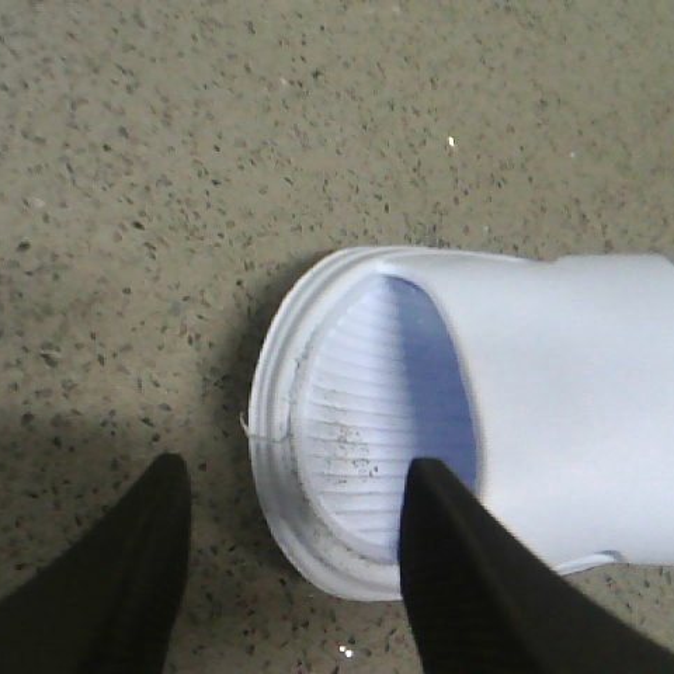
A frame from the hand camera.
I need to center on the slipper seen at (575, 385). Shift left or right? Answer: Right.
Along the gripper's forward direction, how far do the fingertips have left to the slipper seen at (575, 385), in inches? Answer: 2.3 in.
